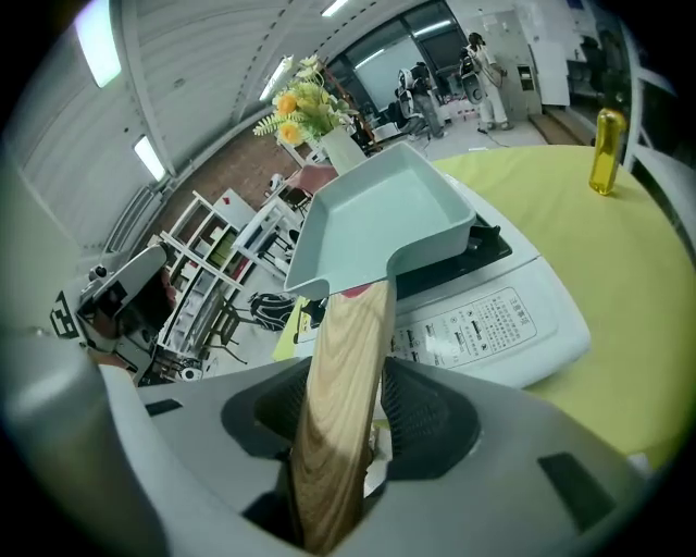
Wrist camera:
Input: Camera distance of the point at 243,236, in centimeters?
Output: 180.1 cm
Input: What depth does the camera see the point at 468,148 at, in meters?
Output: 1.576 m
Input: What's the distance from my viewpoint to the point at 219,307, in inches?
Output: 54.3 in
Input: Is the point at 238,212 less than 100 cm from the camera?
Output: no
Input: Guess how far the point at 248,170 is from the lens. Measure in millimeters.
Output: 3274 mm
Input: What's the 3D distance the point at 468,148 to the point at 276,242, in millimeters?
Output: 3364 mm
